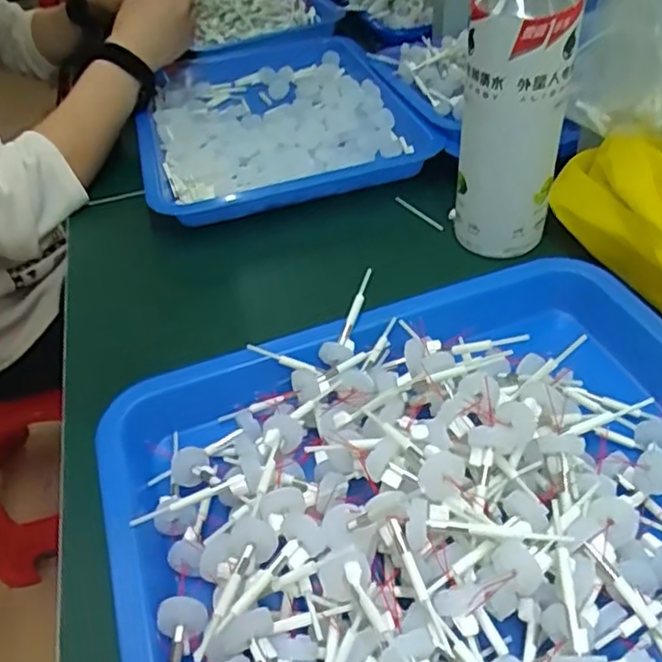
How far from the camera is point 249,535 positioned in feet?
0.935

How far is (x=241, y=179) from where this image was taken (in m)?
0.595

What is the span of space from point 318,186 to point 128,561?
330 millimetres

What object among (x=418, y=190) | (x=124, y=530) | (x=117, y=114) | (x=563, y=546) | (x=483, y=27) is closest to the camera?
(x=563, y=546)

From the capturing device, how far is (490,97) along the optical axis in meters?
0.406

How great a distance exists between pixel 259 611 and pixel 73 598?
1.612 ft

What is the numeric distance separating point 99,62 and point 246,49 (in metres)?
0.243

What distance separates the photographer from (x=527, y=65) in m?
0.384

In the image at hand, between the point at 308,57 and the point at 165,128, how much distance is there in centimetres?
22.3

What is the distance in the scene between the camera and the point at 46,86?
0.918 metres

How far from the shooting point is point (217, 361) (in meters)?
0.383

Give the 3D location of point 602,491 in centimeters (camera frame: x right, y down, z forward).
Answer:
(12.3, 7.2, 28.9)

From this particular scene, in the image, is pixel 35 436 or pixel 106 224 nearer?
pixel 106 224

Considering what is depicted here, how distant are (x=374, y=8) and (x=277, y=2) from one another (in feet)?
0.599

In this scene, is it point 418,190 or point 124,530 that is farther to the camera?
point 418,190

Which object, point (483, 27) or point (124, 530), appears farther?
point (483, 27)

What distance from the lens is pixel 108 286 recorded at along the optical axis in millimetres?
517

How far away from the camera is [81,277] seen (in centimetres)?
53.5

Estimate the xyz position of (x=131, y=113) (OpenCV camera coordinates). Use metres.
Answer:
(-0.202, -0.221, 0.648)

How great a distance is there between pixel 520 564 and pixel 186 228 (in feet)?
1.268

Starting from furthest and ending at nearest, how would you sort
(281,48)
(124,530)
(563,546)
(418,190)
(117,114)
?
1. (281,48)
2. (117,114)
3. (418,190)
4. (124,530)
5. (563,546)

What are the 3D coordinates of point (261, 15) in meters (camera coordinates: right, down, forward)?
(-0.098, -0.443, 0.897)

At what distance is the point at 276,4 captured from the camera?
91.7 cm
